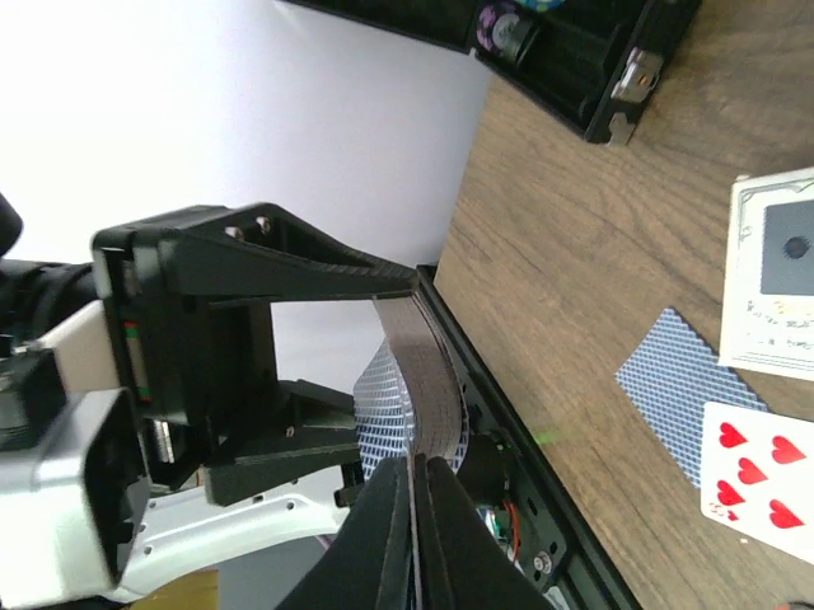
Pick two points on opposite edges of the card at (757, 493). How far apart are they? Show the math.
True size ≈ 6.1 cm
Edge pixels: (757, 412), (757, 539)
Size in pixels = 539 − 412 = 127 px
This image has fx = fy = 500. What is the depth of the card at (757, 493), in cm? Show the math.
Distance = focal length × true size ÷ size in pixels = 500 × 6.1 ÷ 127 = 24.0 cm
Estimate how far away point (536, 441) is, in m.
0.41
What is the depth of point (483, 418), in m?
0.47
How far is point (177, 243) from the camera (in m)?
0.15
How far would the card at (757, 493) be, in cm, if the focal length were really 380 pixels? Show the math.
Distance = focal length × true size ÷ size in pixels = 380 × 6.1 ÷ 127 = 18.3 cm
